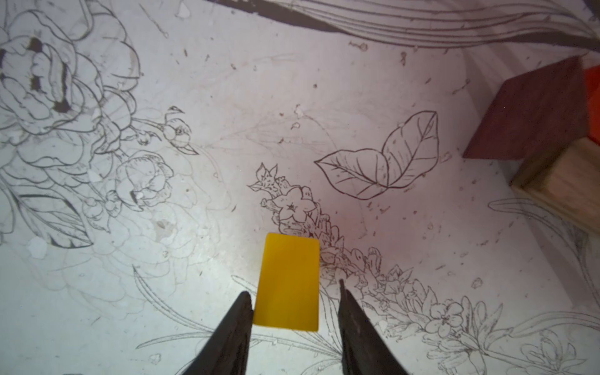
**Between the surface at (231, 116) and the surface at (311, 107), how far is it (centimetres)? A rough figure will do.**
4

**Does the surface at (114, 201) fall at a range of less than 8.8 cm from the camera? (Y/N)**
N

**Estimate depth: the surface at (311, 107). Measure in centimetres. A rough figure will do.**
11

**Which is closest to the camera between the surface at (274, 349) and the surface at (508, 80)?**
surface at (508, 80)

